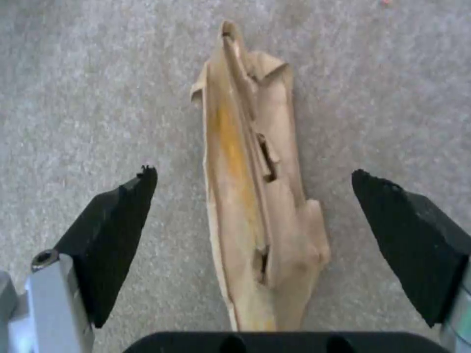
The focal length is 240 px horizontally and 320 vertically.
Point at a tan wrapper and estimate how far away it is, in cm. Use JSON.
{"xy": [255, 196], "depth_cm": 17.3}
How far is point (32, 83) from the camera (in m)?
0.28
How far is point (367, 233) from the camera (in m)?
0.20
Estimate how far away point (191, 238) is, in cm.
22.0
